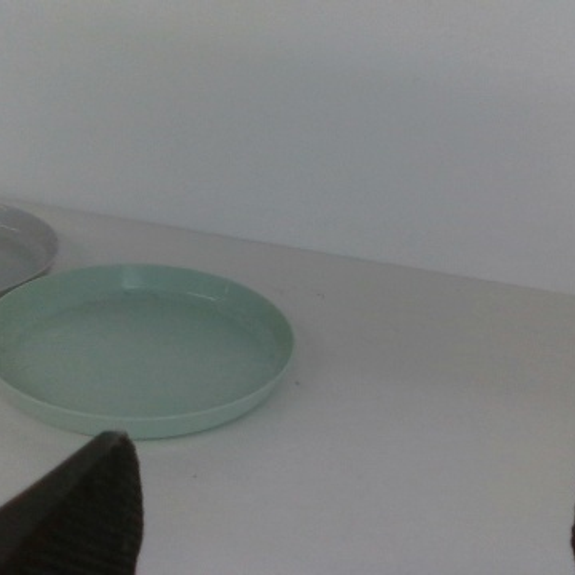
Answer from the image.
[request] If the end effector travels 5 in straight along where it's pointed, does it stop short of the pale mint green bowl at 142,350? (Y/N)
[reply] Y
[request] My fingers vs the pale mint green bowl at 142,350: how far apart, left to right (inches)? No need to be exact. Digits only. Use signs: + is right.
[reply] -5
